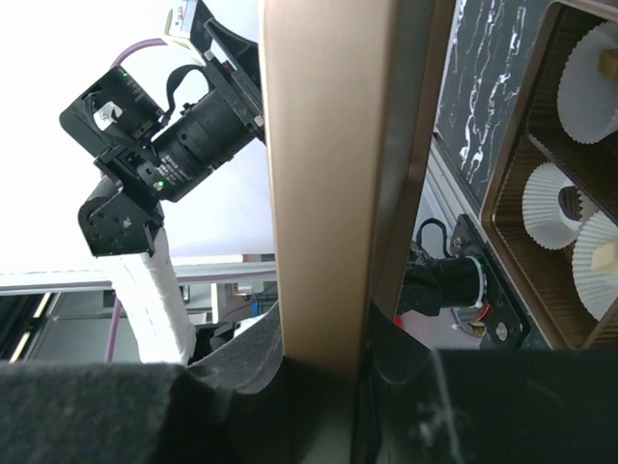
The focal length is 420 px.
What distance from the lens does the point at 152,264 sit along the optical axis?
43.7 cm

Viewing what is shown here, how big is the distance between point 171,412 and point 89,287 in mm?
928

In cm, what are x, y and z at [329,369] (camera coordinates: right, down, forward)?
(0.5, 3.1, 9.3)

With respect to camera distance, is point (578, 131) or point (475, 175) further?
point (475, 175)

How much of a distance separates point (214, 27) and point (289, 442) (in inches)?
13.15

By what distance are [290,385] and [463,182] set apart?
531 mm

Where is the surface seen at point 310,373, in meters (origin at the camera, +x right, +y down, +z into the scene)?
(0.000, 0.032, 0.094)

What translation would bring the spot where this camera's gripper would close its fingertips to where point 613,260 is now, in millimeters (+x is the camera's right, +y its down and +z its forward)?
(198, -2, 119)

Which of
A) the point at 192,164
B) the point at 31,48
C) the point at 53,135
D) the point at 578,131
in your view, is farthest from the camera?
the point at 53,135

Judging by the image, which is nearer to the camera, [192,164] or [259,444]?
[259,444]

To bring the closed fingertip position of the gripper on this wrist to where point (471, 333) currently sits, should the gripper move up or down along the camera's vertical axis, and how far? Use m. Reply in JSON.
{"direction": "down", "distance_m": 0.116}

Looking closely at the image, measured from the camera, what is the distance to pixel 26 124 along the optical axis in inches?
26.57

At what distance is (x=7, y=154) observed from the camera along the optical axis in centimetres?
70.6

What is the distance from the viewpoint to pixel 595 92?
285 mm

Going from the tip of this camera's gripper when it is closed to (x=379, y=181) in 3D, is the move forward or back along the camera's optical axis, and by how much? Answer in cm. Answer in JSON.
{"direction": "back", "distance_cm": 7.9}

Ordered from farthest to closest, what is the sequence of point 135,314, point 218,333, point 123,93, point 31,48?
point 31,48
point 218,333
point 135,314
point 123,93

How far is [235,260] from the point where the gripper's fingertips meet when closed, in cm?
75.7

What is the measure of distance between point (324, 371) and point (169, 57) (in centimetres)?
63.0

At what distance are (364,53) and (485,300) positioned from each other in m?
0.496

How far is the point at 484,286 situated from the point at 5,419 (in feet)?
1.710

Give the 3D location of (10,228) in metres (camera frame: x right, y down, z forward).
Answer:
(-0.557, -0.006, 0.803)

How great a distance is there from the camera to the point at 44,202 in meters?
0.769

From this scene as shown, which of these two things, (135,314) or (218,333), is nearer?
(135,314)

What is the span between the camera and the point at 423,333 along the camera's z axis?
0.724 metres

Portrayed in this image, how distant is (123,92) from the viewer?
35.7 cm

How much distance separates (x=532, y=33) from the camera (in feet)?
1.290

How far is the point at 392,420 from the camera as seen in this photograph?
0.068 meters
